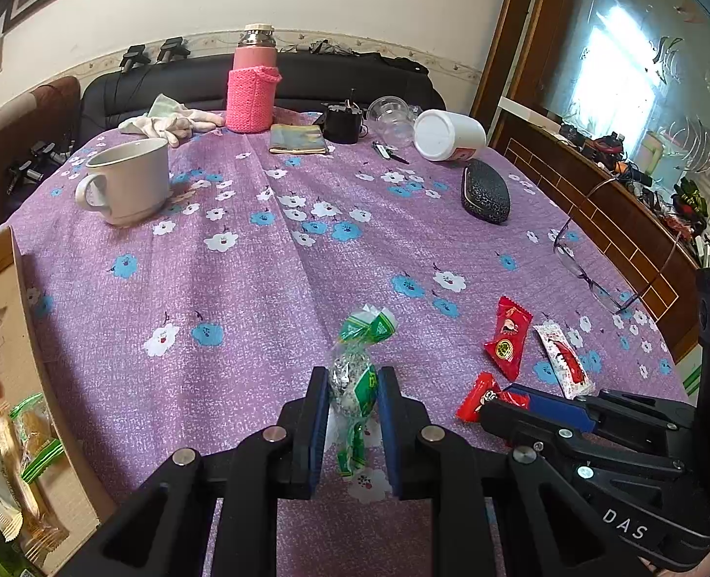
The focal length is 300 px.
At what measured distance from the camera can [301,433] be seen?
8.0 centimetres

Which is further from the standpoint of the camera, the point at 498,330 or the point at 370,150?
the point at 370,150

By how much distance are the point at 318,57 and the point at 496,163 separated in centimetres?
112.4

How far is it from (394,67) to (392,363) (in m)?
1.55

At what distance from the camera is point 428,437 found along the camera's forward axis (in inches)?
2.96

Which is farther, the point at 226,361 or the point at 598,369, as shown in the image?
the point at 598,369

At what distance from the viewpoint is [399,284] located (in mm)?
222

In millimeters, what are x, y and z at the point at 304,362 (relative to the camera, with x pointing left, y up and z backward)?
(29, -42, -165)

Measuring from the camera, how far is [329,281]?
215 mm

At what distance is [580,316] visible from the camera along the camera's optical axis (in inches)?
9.91

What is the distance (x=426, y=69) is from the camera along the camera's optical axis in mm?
1276

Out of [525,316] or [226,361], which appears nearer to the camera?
[226,361]

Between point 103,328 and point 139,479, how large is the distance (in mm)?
104

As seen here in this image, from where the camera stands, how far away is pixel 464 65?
4.427 ft

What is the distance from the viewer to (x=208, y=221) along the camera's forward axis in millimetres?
236

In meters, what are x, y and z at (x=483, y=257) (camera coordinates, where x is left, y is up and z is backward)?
(-0.127, 0.031, -0.277)

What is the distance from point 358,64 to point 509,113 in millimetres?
749

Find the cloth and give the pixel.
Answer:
(257, 280)

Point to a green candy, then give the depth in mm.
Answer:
(355, 384), 113 mm
